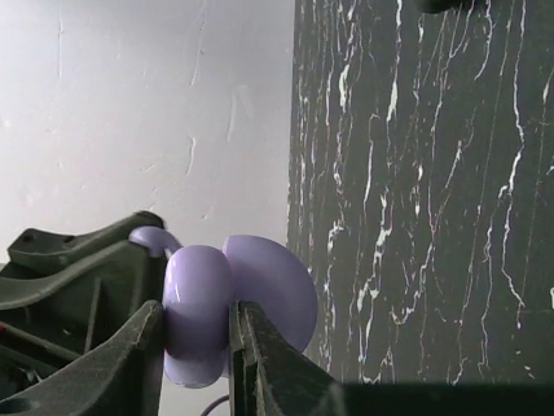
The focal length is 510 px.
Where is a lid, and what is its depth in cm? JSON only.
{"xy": [273, 284], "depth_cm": 16.7}
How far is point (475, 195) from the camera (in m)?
0.246
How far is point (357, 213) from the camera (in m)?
0.425
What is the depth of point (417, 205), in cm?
31.0
